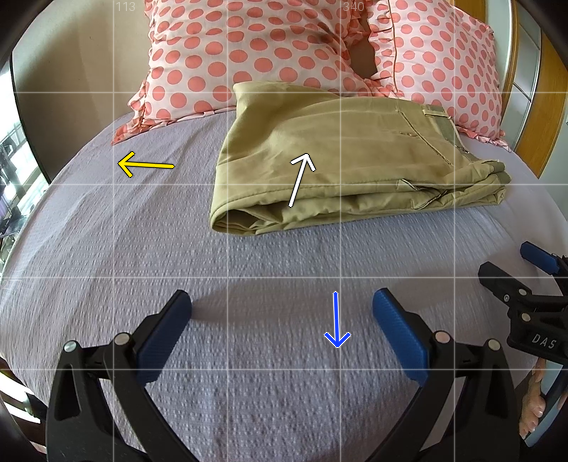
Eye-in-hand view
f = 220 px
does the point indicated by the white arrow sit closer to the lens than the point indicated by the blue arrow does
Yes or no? No.
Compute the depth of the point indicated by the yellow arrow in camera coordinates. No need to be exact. 218 mm.
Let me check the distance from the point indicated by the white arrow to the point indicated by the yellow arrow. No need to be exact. 244 mm.
